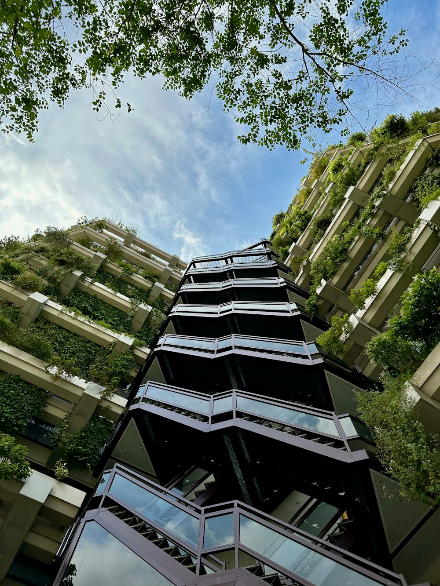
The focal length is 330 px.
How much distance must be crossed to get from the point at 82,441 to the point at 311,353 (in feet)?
33.2

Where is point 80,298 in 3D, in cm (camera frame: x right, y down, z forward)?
(-904, 34, 2159)

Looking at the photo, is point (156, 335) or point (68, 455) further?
point (156, 335)

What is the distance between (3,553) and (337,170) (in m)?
27.3

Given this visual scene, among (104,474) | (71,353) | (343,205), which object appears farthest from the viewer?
(343,205)

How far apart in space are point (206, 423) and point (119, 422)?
576 cm

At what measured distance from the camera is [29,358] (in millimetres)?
15352

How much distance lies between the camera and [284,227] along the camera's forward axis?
32344mm

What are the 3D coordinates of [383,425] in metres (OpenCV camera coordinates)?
(4.18, 3.40, 8.55)

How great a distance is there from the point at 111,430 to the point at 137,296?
1227 centimetres

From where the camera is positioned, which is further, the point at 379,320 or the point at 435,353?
the point at 379,320

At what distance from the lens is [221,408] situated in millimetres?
10766

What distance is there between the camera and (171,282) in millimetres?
30891

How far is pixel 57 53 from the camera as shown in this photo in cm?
893

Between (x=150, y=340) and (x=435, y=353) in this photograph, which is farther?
(x=150, y=340)

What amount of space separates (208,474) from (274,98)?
12542 mm

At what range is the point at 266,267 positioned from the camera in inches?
981

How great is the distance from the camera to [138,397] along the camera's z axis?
13602 mm

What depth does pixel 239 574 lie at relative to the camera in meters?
5.60

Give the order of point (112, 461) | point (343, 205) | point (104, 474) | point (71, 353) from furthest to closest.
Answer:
point (343, 205) > point (71, 353) > point (112, 461) > point (104, 474)

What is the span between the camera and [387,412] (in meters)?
8.73

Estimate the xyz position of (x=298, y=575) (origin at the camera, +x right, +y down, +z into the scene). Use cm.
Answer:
(134, 486, 573)

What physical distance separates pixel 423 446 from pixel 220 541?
478 cm
